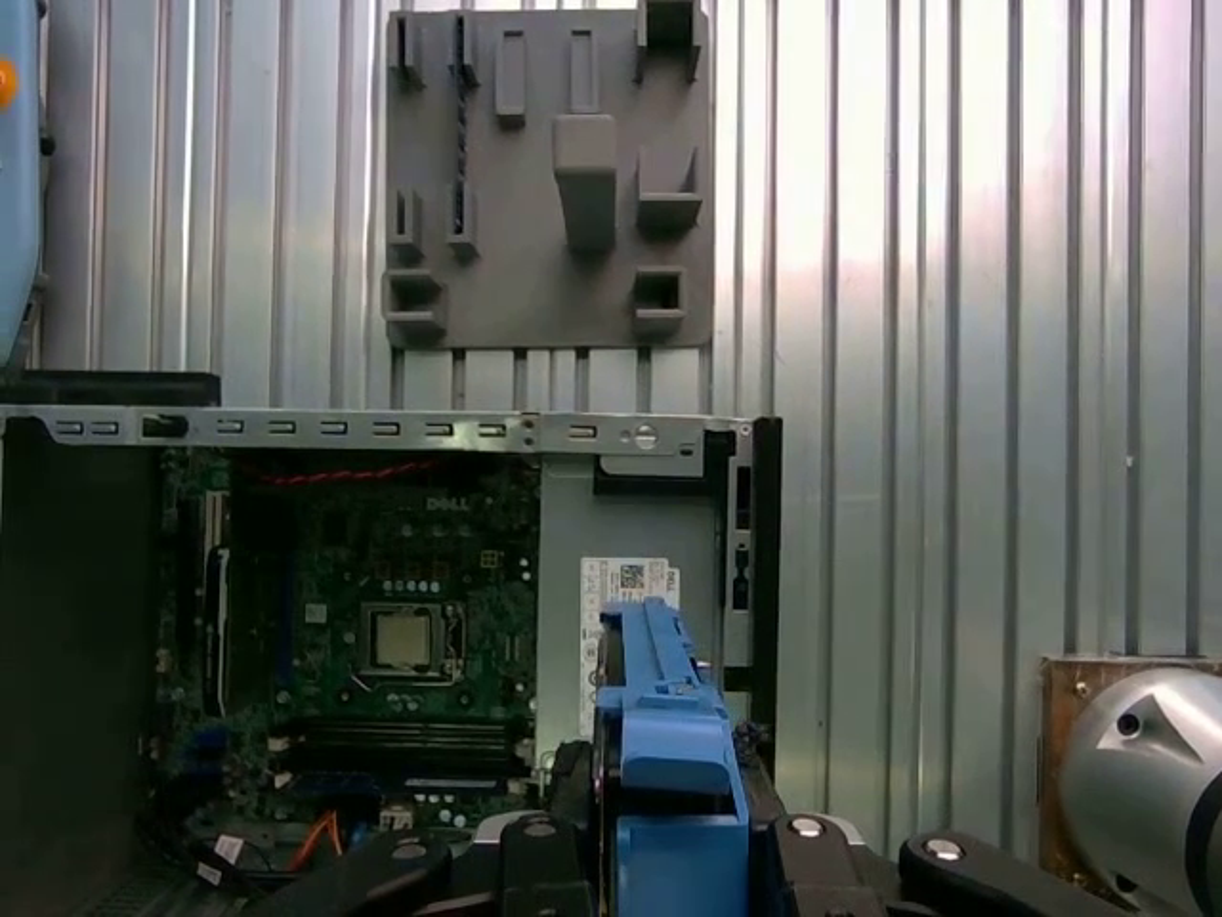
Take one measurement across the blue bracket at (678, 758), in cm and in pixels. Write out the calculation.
Real size ≈ 1.8 cm
Edge pixels: (618, 765), (734, 753)
Size in pixels = √((734 − 618)² + (765 − 753)²) = 117 px
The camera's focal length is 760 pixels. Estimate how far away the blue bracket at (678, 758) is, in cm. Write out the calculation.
Depth = focal length × real size ÷ size in pixels = 760 × 1.8 ÷ 117 = 11.7 cm
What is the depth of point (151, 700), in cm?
46.4
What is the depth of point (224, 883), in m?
0.401
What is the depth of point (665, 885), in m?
0.111
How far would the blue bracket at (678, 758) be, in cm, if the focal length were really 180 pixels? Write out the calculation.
Depth = focal length × real size ÷ size in pixels = 180 × 1.8 ÷ 117 = 2.8 cm
